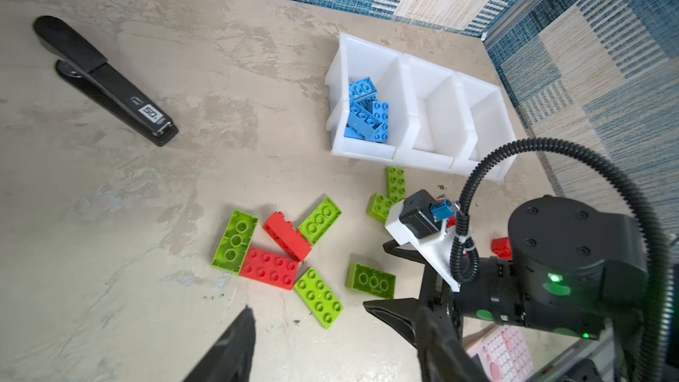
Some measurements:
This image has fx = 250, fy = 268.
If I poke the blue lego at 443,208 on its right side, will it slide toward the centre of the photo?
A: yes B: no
A
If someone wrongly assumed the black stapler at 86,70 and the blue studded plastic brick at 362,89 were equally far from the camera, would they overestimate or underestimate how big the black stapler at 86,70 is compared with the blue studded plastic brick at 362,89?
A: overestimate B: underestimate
A
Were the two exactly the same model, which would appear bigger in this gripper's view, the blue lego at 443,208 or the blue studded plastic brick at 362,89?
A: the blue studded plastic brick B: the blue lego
B
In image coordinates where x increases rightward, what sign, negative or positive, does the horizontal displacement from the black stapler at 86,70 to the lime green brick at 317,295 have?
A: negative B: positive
B
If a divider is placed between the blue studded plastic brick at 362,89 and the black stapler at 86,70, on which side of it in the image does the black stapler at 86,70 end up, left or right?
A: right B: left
B
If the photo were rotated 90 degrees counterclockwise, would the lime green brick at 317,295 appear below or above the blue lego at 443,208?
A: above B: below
B
